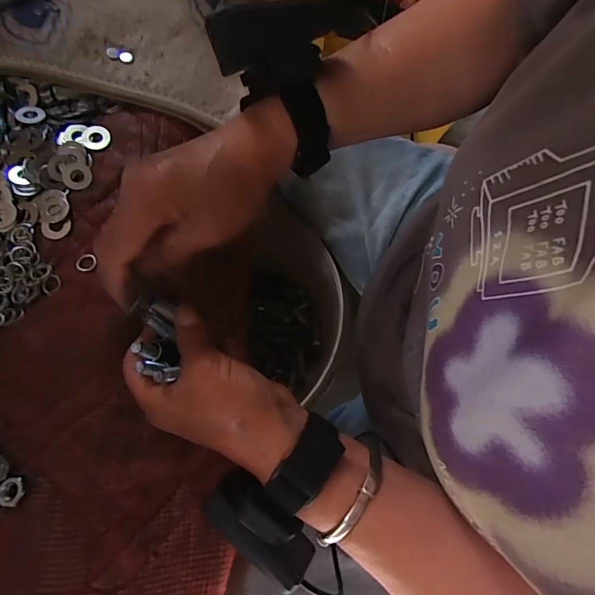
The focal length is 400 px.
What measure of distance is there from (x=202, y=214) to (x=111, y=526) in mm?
204

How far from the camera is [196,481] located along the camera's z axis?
291 millimetres

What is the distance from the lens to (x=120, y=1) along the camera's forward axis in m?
0.346

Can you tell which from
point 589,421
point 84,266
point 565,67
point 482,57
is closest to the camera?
point 589,421

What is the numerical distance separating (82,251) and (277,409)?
0.611ft

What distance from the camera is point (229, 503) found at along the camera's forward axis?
0.224 meters

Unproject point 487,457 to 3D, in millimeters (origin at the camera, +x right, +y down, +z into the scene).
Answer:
(83, 69, 173)

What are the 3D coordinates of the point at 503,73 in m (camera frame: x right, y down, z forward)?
(0.133, -0.144, 0.256)

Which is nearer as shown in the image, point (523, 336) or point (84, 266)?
point (523, 336)

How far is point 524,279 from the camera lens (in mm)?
174

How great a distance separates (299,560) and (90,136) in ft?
1.116

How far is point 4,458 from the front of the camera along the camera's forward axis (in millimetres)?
245

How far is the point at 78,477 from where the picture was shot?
0.827 ft

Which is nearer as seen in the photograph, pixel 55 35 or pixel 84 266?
pixel 84 266

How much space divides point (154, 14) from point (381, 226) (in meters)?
0.280

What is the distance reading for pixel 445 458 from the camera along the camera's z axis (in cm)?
19.3

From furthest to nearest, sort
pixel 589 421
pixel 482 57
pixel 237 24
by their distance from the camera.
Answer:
pixel 482 57, pixel 237 24, pixel 589 421

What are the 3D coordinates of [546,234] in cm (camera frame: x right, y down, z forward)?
(10.6, -2.7, 16.8)

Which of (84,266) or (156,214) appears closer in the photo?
(156,214)

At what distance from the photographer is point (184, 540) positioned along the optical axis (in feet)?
0.879

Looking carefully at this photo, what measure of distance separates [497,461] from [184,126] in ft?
1.050

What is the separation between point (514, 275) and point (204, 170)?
6.50 inches

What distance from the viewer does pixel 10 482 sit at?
242mm
